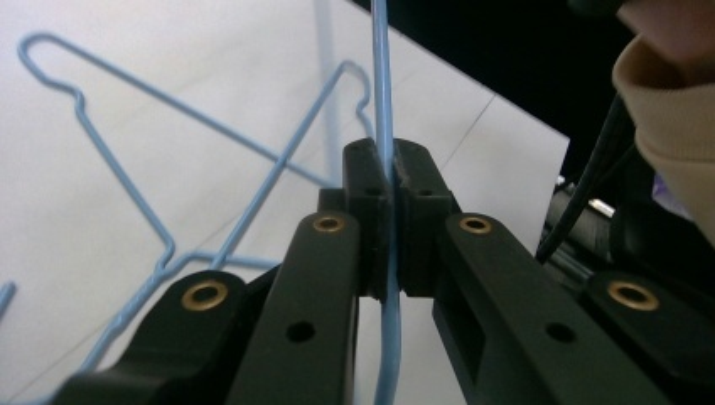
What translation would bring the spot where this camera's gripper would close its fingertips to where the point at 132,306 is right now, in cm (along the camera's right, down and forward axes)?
(-12.3, 5.9, 8.3)

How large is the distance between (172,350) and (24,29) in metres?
0.358

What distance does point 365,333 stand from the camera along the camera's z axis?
0.225 m

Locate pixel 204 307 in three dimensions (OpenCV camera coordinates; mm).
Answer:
(-25, 17, 61)

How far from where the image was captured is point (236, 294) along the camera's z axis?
0.209 ft

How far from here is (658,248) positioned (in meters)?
0.298

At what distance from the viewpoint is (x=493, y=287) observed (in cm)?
6.2

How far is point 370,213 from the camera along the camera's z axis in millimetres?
87

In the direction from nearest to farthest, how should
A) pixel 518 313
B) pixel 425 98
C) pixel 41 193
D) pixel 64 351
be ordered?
pixel 518 313 < pixel 64 351 < pixel 41 193 < pixel 425 98

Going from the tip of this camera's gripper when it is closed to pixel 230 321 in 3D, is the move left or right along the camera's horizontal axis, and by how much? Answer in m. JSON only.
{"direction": "left", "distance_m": 0.025}

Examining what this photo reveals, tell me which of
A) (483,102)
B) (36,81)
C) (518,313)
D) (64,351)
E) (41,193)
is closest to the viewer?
(518,313)

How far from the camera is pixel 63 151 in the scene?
0.760 ft

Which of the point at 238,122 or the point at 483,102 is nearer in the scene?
the point at 238,122

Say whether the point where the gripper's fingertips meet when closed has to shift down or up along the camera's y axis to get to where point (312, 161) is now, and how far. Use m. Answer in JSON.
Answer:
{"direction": "up", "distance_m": 0.029}

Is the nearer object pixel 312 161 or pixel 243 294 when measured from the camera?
pixel 243 294

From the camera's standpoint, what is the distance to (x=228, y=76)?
32.4 centimetres

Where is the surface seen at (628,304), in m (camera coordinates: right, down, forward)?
(0.045, 0.017, 0.061)

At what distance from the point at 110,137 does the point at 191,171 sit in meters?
0.058

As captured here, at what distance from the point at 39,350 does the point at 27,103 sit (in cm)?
17.0

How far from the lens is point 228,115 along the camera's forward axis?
0.974ft

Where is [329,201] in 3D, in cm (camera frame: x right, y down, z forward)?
(-0.7, 0.0, 9.7)

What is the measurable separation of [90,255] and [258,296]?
7.22 inches

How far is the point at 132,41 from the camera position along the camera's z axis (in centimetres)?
31.0

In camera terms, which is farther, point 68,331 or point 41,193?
point 41,193

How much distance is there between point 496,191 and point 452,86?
0.520 ft

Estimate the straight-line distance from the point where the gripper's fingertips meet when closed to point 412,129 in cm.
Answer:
27.1

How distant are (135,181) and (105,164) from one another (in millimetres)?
23
